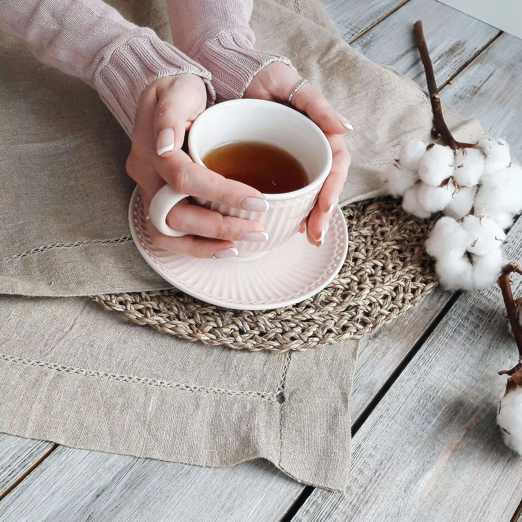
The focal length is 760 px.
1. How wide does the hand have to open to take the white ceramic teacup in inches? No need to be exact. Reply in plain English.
About 4 inches, judging by the image.
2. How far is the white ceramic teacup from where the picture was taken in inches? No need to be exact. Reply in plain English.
About 22 inches.
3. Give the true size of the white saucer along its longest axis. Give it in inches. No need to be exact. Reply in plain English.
6 inches, roughly.
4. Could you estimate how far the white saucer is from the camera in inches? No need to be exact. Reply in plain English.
I'd estimate 22 inches.
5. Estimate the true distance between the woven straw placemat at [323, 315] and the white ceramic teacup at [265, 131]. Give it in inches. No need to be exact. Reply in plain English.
They're about 6 inches apart.
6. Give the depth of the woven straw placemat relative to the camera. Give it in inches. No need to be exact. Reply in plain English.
Around 22 inches.
